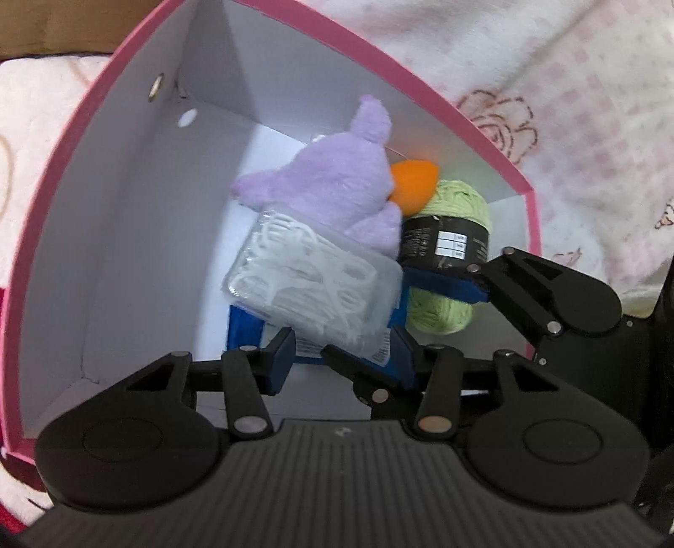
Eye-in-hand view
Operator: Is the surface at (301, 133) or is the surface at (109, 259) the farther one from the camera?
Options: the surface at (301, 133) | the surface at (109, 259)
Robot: the surface at (301, 133)
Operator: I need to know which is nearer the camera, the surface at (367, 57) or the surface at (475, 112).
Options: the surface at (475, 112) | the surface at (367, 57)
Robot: the surface at (367, 57)
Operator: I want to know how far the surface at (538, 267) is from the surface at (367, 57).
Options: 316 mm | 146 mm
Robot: 146 mm
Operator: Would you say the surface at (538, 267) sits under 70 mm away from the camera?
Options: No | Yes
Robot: No
